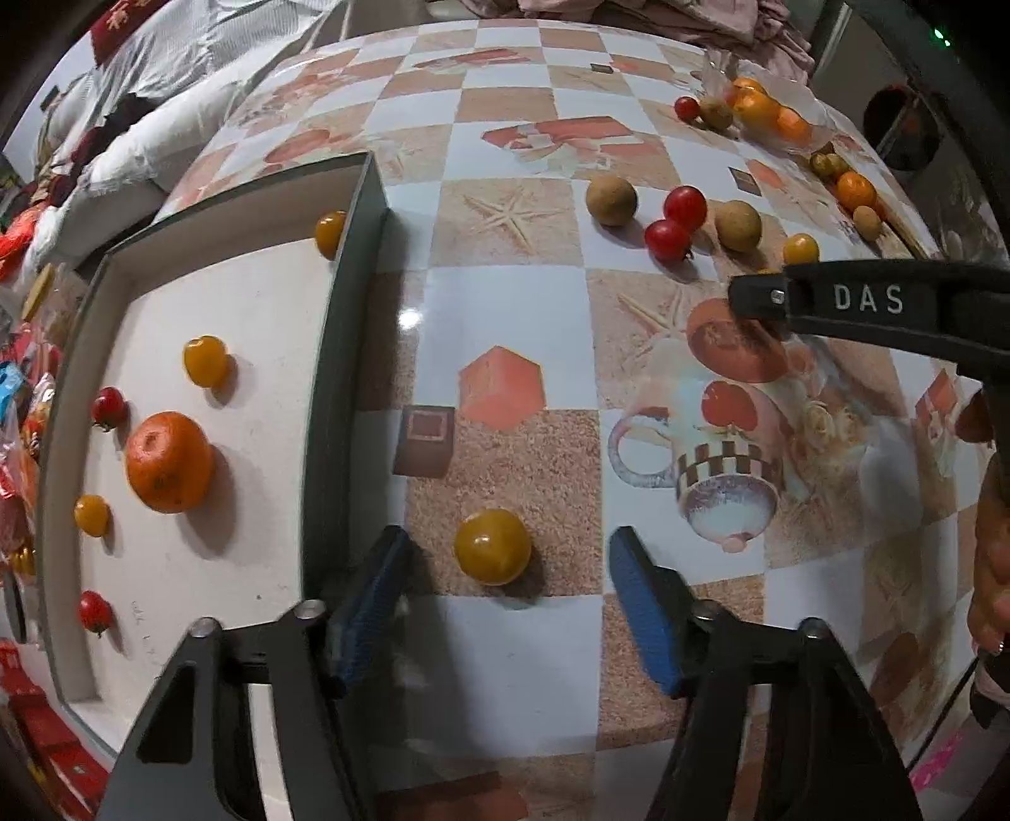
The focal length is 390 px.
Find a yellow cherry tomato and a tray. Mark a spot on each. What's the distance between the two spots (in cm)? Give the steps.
Yellow cherry tomato: pixel (493, 546), depth: about 10.5 cm
Tray: pixel (344, 353), depth: about 12.3 cm
Gap in the image plane: about 7.8 cm
Depth gap = 12.3 - 10.5 = 1.8 cm
Distance = sqrt(gap in the image plane^2 + depth gap^2) = sqrt(7.8^2 + 1.8^2) = 8.0 cm
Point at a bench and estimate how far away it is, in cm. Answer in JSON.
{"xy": [505, 303], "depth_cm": 14.7}
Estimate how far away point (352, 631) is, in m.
0.07
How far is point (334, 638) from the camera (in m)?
0.07
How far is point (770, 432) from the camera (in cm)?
13.2
